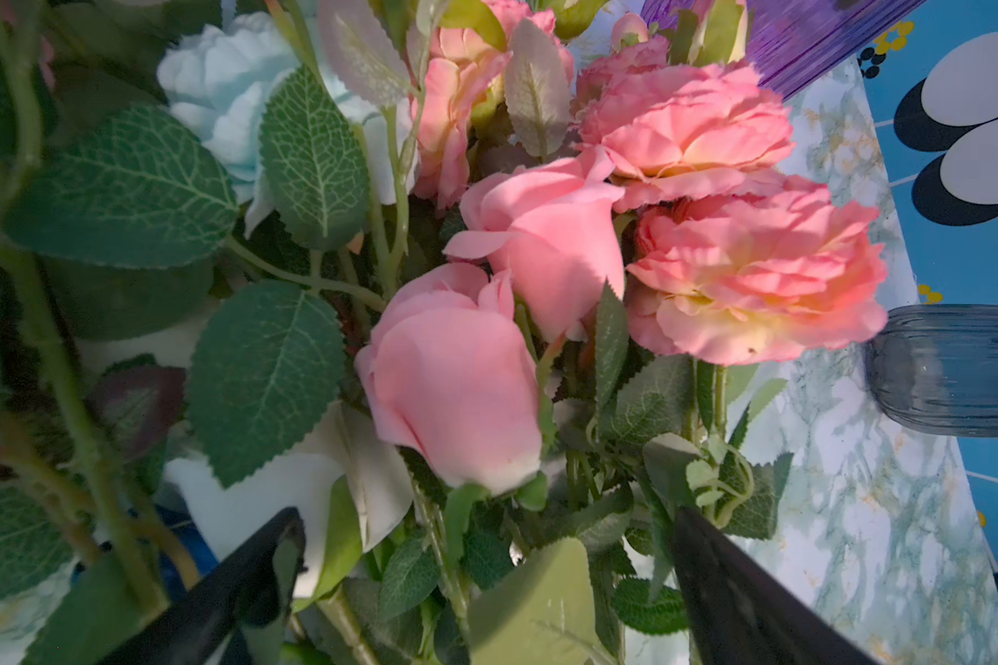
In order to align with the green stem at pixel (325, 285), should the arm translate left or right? That's left.
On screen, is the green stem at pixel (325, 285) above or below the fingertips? The green stem at pixel (325, 285) appears above the fingertips in the photo.
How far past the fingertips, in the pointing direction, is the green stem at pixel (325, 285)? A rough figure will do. It's 3 centimeters.
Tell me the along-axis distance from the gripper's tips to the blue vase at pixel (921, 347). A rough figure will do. The blue vase at pixel (921, 347) is 20 centimeters ahead.
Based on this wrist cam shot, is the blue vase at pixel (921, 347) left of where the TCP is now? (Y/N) N
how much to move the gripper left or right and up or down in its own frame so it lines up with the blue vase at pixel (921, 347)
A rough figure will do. To line the gripper up with the blue vase at pixel (921, 347) in its own frame, it should move 36 centimeters to the right and 7 centimeters down.
